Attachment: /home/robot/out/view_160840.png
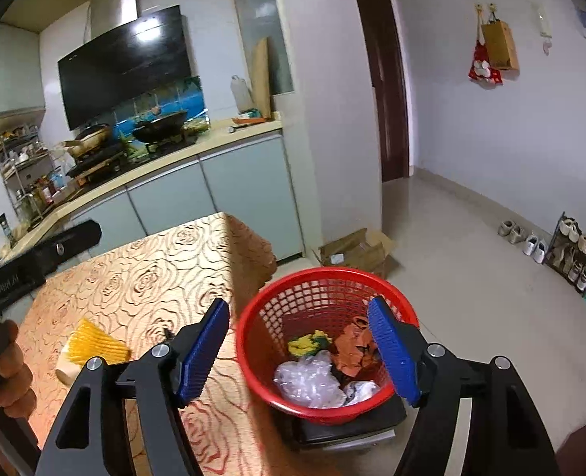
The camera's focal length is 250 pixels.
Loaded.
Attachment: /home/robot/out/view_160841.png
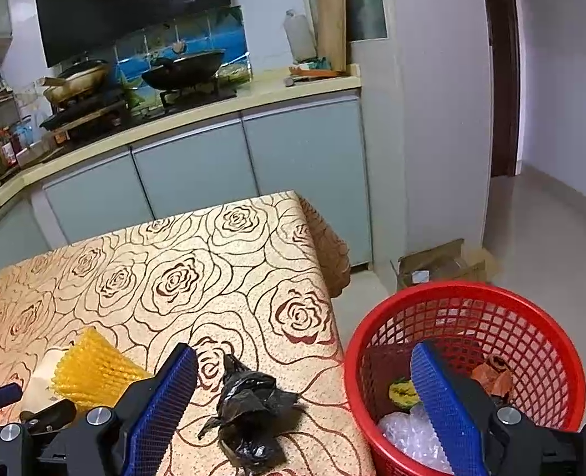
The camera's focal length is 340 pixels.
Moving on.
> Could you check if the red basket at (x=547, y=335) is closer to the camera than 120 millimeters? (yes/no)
No
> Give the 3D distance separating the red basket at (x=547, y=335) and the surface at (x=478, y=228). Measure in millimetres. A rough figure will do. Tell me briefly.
903 millimeters
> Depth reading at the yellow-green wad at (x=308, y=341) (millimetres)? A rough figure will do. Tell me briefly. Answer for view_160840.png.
Depth: 335 millimeters.
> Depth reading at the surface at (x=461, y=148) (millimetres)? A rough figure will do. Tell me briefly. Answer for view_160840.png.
About 1529 millimeters from the camera.
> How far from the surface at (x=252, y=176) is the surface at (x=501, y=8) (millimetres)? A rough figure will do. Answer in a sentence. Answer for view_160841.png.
The distance is about 1847 millimeters.
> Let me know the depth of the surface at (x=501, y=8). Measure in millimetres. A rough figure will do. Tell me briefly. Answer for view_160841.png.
Roughly 1413 millimeters from the viewpoint.
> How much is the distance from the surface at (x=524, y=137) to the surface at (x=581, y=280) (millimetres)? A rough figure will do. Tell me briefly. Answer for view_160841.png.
approx 1217 millimeters
